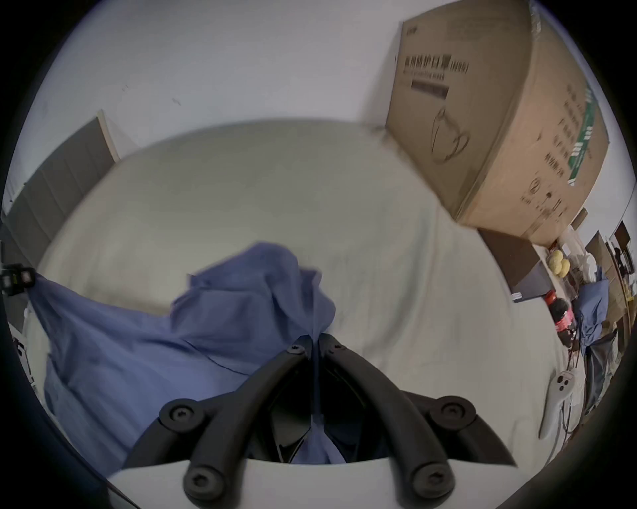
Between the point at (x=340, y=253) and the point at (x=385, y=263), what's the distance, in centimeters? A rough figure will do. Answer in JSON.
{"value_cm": 6}

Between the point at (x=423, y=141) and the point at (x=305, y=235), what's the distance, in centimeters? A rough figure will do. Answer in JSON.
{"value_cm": 41}

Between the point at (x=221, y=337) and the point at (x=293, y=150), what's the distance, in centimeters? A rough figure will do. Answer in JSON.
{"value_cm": 41}

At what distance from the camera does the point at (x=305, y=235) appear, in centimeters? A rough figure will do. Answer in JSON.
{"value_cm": 24}

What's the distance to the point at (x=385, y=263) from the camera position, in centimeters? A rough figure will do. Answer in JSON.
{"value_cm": 22}

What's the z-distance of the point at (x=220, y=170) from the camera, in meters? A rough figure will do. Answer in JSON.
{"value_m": 0.34}

